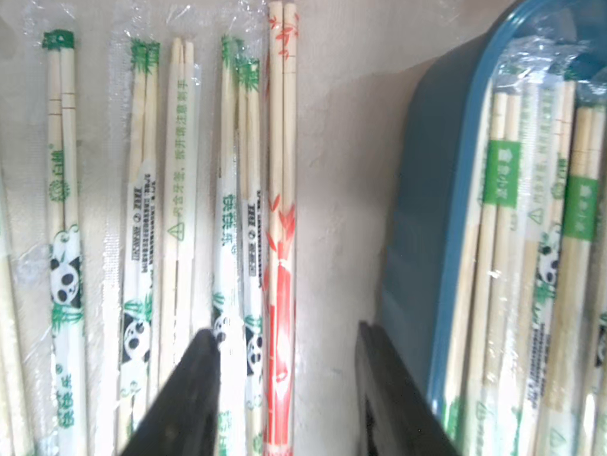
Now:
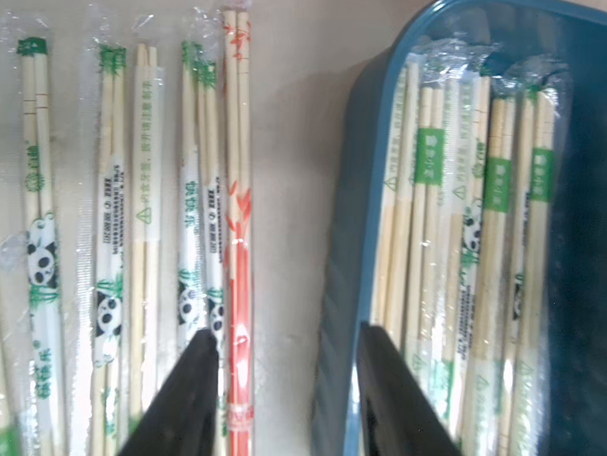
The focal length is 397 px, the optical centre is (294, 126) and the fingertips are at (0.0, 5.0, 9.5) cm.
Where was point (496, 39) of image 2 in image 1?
[583, 37]
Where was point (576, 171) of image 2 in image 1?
out of view
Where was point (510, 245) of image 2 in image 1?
[595, 279]
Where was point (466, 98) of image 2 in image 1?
[547, 106]
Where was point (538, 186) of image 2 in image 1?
out of view
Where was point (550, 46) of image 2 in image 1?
out of view
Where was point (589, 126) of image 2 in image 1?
out of view
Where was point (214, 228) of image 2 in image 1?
[253, 249]
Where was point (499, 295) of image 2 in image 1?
[579, 336]
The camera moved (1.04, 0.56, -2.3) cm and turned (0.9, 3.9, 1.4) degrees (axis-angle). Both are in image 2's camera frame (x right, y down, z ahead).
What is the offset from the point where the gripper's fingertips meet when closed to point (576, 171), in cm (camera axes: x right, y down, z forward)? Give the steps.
Match in image 1: out of view, so can't triangulate
Estimated depth ≈ 22.6 cm
Right of the camera ≈ 16.1 cm
Down from the camera ≈ 2.4 cm
From the fingertips = (right, down, depth) - fingertips = (16.1, 2.4, 22.6) - (0.0, 5.0, 9.5) = (16.1, -2.6, 13.1) cm
Would the fingertips close on that exact spot? no
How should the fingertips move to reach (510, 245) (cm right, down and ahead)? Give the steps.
Match in image 1: (595, 279)
Lens distortion: small
Without the rotation = (595, 279) rotated by (-0.9, -3.9, -1.4) degrees = (560, 272)
Parallax in x = 560 - 510 = 50 px
Pixels from centre = 560 - 294 = 266 px
Depth = (focal length * move right - pixels from centre * move ahead) / parallax = (397 * 1.04 - 266 * (-2.3)) / 50 = (412.88 - (-611.8)) / 50 = 1024.68 / 50 = 20.5 cm
Right of the camera ≈ 11.3 cm
Down from the camera ≈ 5.7 cm
From the fingertips = (right, down, depth) - fingertips = (11.3, 5.7, 20.5) - (0.0, 5.0, 9.5) = (11.3, 0.7, 11.0) cm
Would the fingertips close on that exact spot? no
